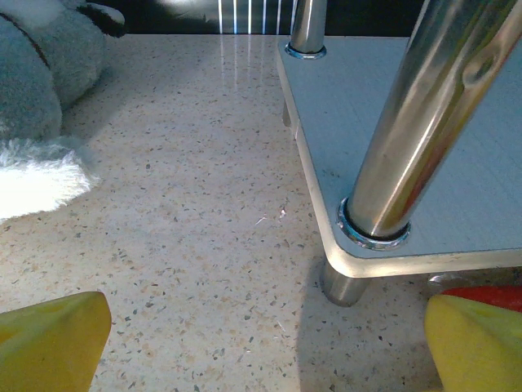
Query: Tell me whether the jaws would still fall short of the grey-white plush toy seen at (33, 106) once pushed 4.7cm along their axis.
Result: Yep.
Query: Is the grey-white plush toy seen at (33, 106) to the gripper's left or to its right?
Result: left
